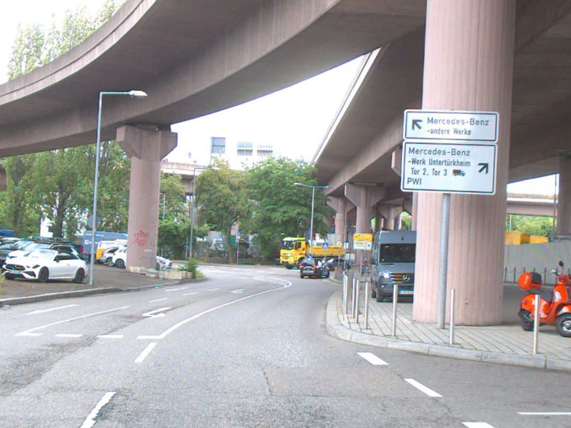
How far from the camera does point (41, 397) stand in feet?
30.3

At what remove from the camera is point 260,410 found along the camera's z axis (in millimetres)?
8770

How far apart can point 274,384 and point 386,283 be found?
2050cm

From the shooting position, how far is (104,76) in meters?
52.9

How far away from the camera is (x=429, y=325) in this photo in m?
18.8

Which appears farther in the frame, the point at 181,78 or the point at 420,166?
the point at 181,78

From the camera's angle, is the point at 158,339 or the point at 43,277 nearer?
the point at 158,339

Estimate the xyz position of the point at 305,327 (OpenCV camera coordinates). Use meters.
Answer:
(0.47, 2.47, 19.67)

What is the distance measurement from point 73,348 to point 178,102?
34702 mm

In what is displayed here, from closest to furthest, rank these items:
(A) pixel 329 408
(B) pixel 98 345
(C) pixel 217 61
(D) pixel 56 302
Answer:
1. (A) pixel 329 408
2. (B) pixel 98 345
3. (D) pixel 56 302
4. (C) pixel 217 61

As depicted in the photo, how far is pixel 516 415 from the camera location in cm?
886

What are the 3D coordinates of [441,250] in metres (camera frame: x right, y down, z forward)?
(3.48, 0.78, 19.53)

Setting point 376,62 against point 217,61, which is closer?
point 217,61

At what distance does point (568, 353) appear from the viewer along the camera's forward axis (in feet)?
46.6

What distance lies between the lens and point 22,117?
69.5m

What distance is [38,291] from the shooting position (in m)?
31.1

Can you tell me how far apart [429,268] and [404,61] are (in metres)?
31.4

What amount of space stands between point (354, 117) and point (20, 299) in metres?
48.6

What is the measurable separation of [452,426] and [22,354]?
25.3ft

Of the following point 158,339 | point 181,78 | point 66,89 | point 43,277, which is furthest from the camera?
point 66,89

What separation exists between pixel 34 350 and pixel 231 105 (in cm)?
3592

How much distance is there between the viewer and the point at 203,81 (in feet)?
145

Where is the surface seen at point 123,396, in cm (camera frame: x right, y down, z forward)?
(-177, 190, 933)
